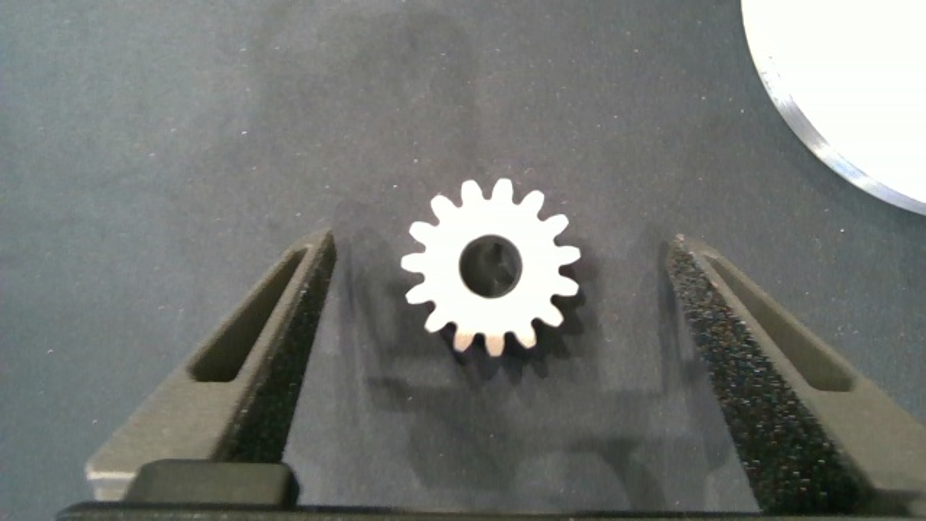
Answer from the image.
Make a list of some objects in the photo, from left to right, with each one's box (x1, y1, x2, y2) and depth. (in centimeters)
white gear: [401, 179, 580, 356]; 11.0 cm
white round disc: [742, 0, 926, 214]; 13.0 cm

